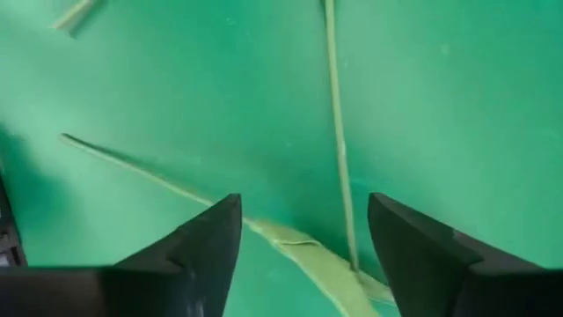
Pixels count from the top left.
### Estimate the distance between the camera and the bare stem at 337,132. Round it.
0.17 m.

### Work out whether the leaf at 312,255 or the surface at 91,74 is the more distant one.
The surface at 91,74.

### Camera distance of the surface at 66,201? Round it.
0.22 m.

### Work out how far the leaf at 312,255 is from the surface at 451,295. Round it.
0.11 m.

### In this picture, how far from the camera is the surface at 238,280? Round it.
0.19 m.

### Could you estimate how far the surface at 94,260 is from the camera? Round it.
0.21 m.

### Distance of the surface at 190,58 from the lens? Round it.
0.19 m.

